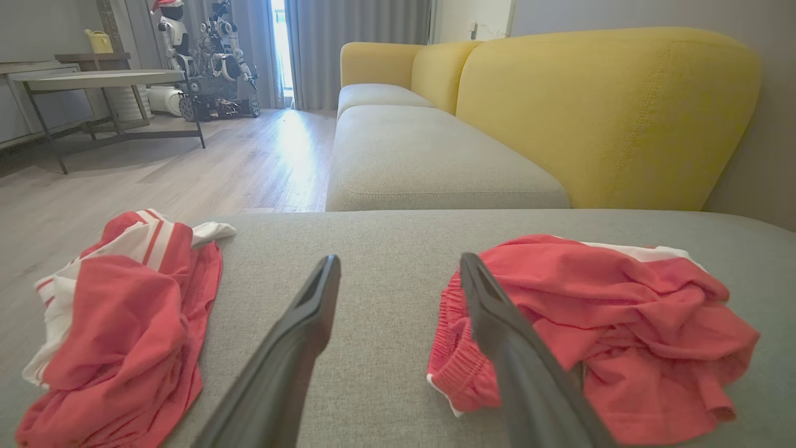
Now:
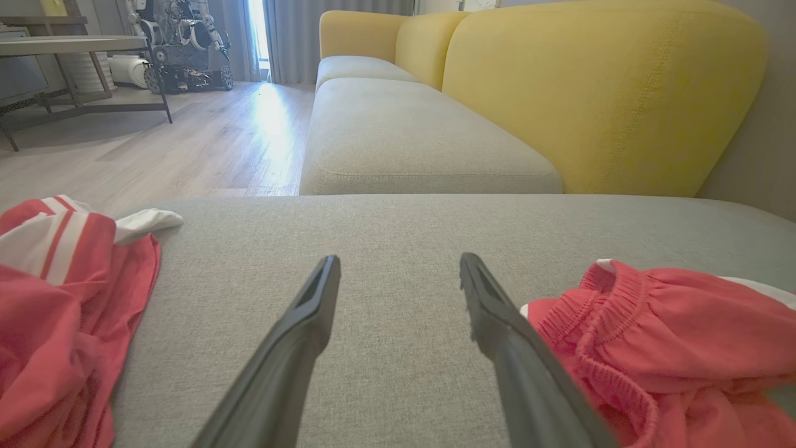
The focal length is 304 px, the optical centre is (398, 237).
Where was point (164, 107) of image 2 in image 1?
[198, 133]
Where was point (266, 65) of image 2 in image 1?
[290, 93]
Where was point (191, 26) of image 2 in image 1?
[223, 59]
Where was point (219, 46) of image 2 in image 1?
[247, 77]
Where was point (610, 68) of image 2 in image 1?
[609, 94]
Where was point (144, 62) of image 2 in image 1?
[179, 92]
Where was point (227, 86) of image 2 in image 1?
[255, 113]
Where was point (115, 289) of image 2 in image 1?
[191, 283]
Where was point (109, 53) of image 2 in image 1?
[149, 85]
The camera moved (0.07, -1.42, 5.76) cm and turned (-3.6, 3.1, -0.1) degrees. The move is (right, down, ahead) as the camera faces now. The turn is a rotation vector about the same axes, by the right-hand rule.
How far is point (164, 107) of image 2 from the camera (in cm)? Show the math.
Same point in image 1: (198, 133)
Lens distortion: too large to triangulate
Depth by eye: about 178.2 cm
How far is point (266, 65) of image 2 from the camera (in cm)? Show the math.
Same point in image 1: (290, 93)
Lens distortion: small
With the camera's turn undone = (290, 93) rotated by (3.6, -3.1, 0.1) degrees = (267, 65)
Parallax in x = 267 - 266 = 1 px, too small to triangulate
Depth by eye: about 322.3 cm
